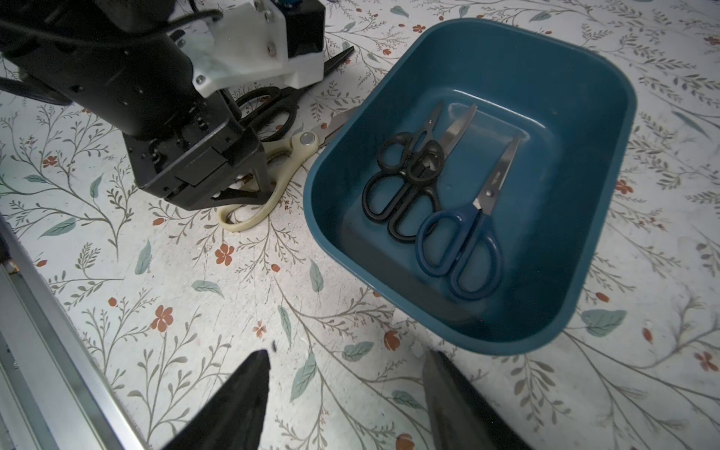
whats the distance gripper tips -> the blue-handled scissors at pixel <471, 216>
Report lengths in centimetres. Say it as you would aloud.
Sixteen centimetres

